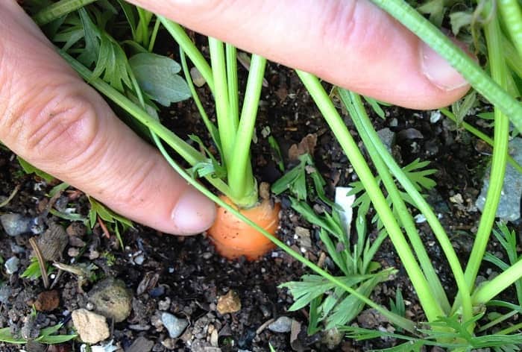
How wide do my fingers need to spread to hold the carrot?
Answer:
18 mm
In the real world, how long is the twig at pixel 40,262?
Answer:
13 mm
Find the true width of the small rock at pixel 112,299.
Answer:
11 mm
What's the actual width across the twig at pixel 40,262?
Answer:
2 mm
